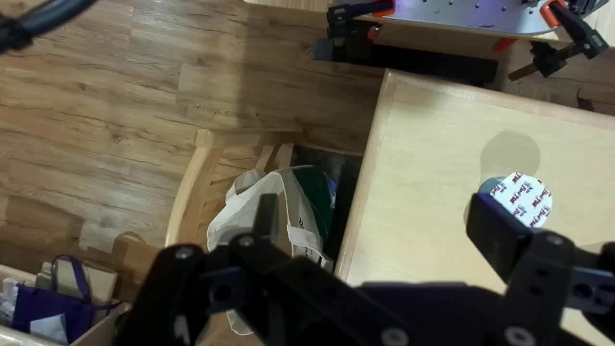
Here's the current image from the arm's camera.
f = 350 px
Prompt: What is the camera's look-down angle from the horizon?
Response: 79°

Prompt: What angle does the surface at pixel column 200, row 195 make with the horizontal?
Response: 79°

